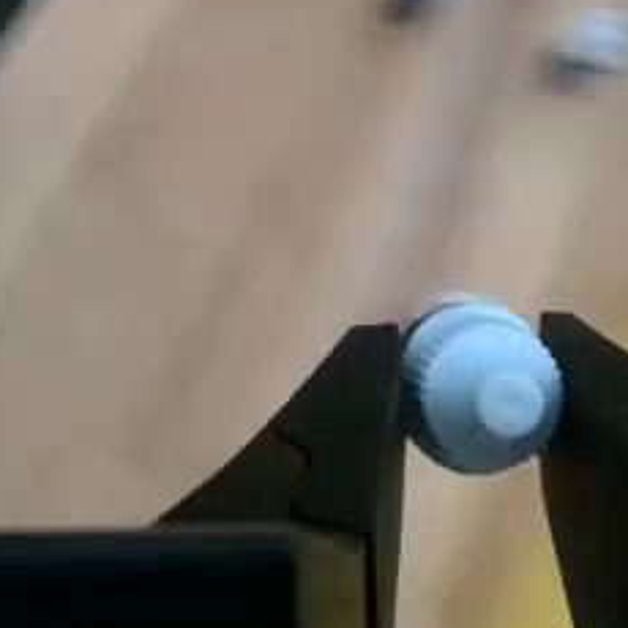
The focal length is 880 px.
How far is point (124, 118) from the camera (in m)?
0.313
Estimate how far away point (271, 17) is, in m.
0.340
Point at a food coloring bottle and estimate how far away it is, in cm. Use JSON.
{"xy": [479, 383], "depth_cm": 8.7}
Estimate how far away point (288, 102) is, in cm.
32.9
